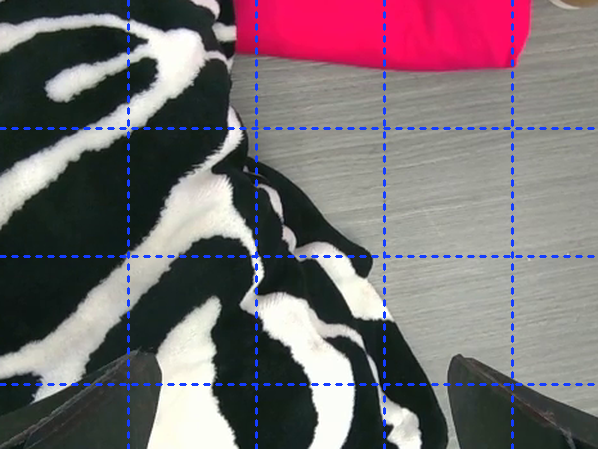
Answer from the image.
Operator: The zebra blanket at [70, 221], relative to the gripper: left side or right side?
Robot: Left.
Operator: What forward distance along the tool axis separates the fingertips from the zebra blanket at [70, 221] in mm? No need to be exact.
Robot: 73 mm.
